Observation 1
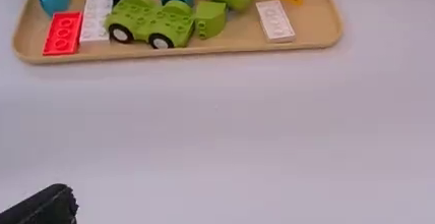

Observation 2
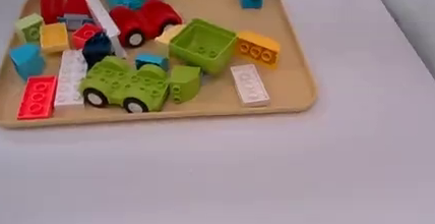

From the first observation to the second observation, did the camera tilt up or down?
up
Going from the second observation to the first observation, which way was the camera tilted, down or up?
down
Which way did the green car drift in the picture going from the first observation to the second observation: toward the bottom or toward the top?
toward the bottom
